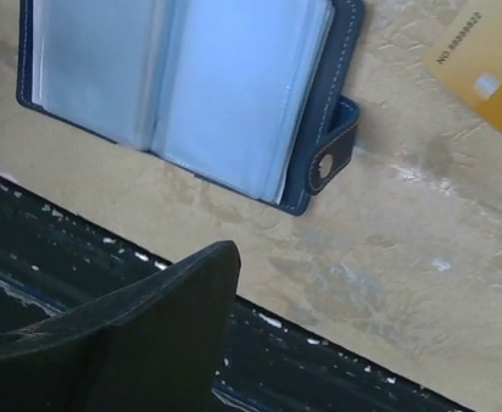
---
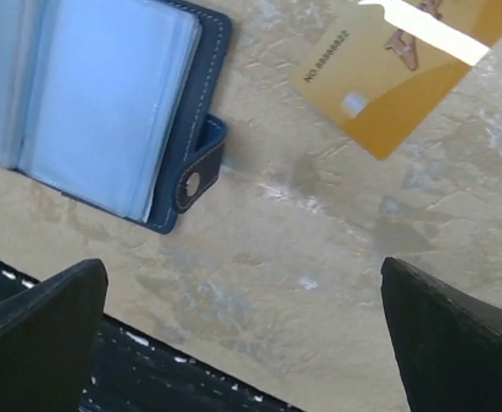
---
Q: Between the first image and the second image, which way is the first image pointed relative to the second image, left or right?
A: Left.
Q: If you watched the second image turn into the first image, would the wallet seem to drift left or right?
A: Right.
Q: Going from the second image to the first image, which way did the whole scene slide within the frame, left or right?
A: Right.
